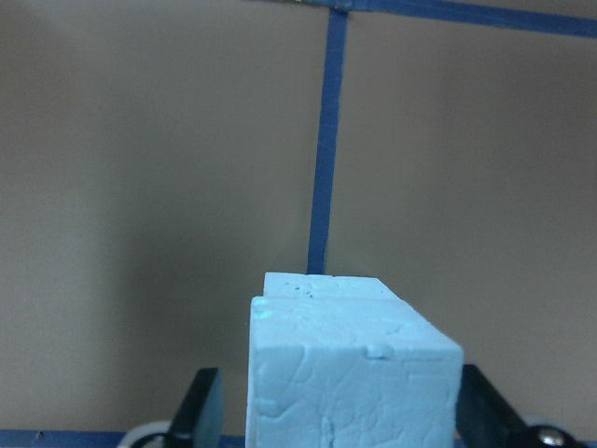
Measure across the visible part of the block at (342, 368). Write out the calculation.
Actual size ≈ 7.0 cm
Opposite edges: (249, 368), (461, 368)
Size in the image = 461 - 249 = 212 px
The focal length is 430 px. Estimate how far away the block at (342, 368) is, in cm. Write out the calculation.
Distance from the camera = focal length · actual size / size in the image = 430 · 7.0 / 212 = 14.2 cm
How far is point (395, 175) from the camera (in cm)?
23.0
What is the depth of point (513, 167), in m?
0.23
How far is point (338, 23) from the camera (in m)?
0.22
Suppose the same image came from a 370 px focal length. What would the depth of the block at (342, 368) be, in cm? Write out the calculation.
Distance from the camera = focal length · actual size / size in the image = 370 · 7.0 / 212 = 12.2 cm
